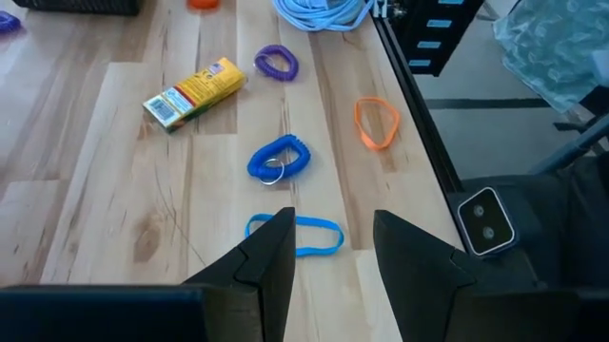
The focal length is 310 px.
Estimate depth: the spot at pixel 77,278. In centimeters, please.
About 21.0 centimeters.
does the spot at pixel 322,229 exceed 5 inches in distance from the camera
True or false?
true
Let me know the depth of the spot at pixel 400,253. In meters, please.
About 0.082 meters.
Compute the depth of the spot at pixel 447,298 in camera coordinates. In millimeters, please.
Maybe 61 millimeters.
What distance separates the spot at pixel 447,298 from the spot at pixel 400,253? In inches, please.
It's about 0.9 inches.
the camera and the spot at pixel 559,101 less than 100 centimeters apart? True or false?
false
